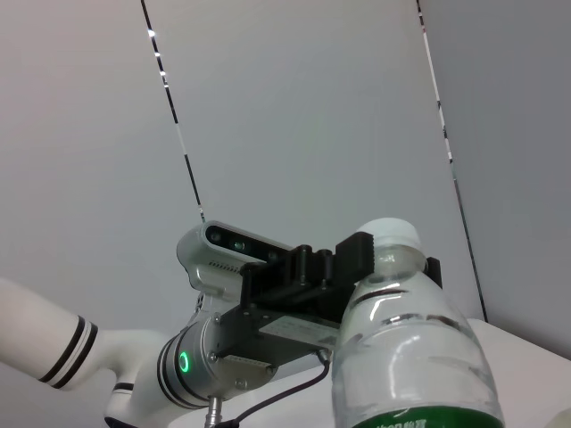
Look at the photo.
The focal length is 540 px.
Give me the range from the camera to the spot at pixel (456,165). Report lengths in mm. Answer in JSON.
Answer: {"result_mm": 870}
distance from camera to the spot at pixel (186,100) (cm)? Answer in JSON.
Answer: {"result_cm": 79.0}
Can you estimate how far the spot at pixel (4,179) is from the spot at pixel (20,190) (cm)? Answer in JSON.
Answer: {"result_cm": 2.6}
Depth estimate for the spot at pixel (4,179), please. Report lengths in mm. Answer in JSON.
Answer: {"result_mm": 752}
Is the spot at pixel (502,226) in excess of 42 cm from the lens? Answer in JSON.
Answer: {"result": true}
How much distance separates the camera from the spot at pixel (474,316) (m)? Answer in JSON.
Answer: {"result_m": 0.919}
